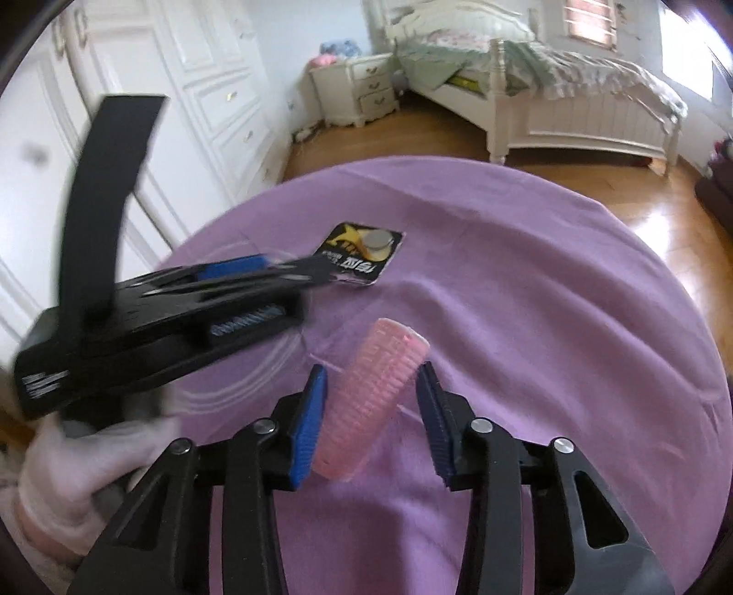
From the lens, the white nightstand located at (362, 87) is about 176.8 cm away.
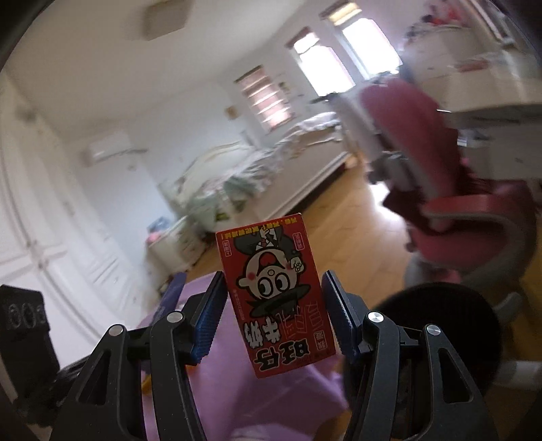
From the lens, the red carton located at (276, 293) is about 11.2 cm away.
